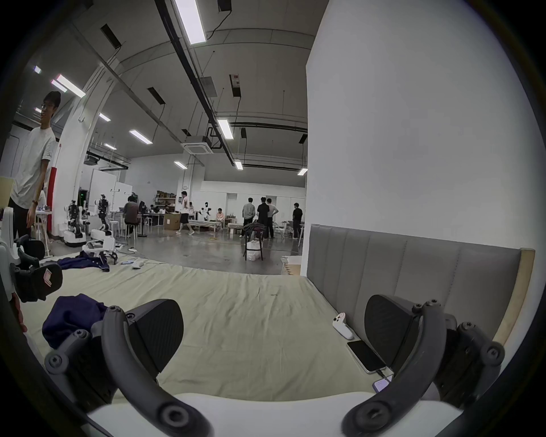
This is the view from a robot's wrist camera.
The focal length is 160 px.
(1) Camera-to-point (329, 300) range?
Solution: Looks like 0.70 meters.
(2) In this picture, how far from the camera is point (208, 117)?
Solution: Depth: 3.77 meters.
(3) Is the camera more than 1 meter away from point (157, 259)?
Solution: yes
(4) Tell me how much more distant point (289, 161) is than point (195, 153).
Solution: by 2.81 meters
